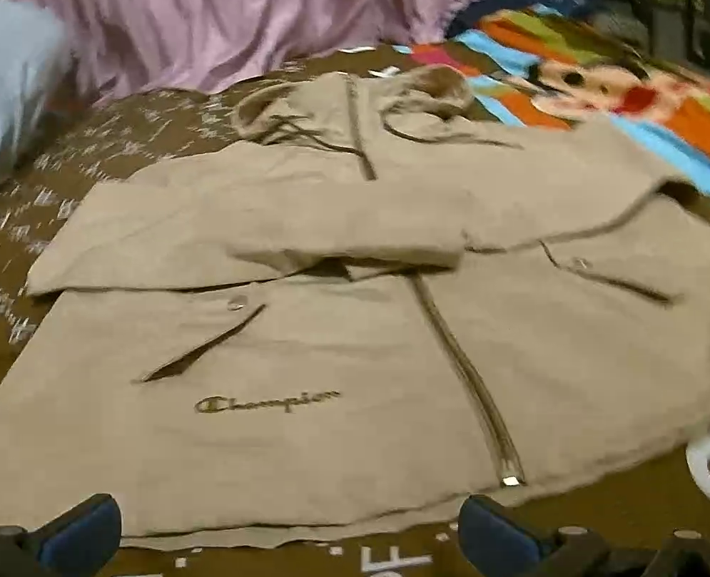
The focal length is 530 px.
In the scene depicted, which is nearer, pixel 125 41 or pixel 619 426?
pixel 619 426

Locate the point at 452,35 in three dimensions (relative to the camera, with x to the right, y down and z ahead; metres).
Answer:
(0.271, -0.675, 1.275)

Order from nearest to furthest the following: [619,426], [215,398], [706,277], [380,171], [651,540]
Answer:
[651,540] → [619,426] → [215,398] → [706,277] → [380,171]

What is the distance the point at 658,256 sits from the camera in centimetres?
33.8

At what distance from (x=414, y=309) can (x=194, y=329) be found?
135 millimetres

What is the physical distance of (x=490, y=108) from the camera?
728mm

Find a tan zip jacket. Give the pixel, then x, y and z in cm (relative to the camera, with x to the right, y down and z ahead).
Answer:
(356, 333), at (0.1, 2.5, 30.1)

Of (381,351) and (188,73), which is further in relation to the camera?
(188,73)

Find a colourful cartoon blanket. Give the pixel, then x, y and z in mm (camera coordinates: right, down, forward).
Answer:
(676, 113), at (462, -266, 627)

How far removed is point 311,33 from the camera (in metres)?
1.185

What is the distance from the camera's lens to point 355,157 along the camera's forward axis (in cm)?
56.4

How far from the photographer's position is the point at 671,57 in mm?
1117

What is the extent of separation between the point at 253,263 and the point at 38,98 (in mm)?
664

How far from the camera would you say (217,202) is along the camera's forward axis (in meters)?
0.497

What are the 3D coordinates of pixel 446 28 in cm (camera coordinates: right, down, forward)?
(26.0, -70.7, 129.9)

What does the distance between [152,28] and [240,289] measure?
3.434ft

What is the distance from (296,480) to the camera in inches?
8.22

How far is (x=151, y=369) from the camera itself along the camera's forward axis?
0.282m

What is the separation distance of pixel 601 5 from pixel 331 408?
4.691 feet
